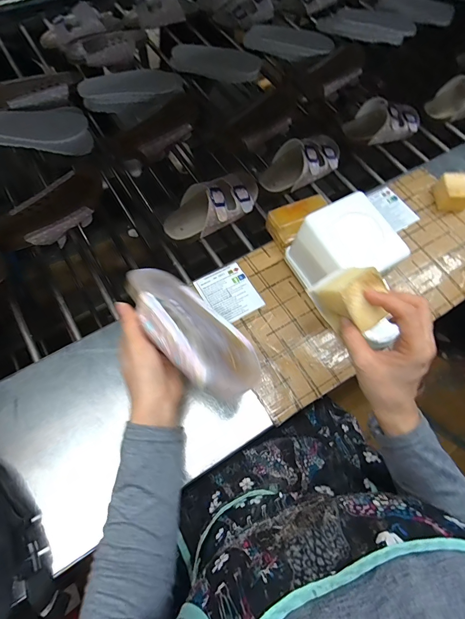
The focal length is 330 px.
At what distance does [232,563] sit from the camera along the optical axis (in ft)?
0.76

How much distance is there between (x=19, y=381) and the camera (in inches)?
17.12

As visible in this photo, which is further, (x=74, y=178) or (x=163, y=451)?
(x=74, y=178)

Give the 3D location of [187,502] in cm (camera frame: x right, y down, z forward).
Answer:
(-6.1, 25.7, 44.4)

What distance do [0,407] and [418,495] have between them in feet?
1.61

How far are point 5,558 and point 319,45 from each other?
113.6 cm

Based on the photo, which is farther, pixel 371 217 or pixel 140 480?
pixel 371 217

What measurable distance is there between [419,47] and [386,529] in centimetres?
116.9

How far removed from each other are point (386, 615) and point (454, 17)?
1420 mm

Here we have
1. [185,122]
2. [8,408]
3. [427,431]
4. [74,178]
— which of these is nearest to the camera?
[427,431]

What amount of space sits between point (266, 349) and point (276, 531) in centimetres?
24.7

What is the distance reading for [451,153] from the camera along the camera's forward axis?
67.3 cm

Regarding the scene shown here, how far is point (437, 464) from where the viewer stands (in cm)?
33.0

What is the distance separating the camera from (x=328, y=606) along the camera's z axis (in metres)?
0.18

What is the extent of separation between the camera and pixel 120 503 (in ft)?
0.99

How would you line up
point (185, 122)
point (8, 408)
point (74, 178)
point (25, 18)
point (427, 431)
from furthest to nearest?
point (25, 18)
point (185, 122)
point (74, 178)
point (8, 408)
point (427, 431)

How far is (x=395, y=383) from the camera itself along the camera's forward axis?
317 mm

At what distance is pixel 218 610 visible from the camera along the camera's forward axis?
20.3 cm

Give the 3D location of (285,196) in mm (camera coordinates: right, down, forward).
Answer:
(104, -222, 653)

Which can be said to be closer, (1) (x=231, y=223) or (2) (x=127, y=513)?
(2) (x=127, y=513)

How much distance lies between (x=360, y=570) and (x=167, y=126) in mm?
731

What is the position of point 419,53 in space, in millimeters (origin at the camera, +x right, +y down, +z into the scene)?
(507, -695, 904)

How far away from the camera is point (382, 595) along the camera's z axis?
0.584ft
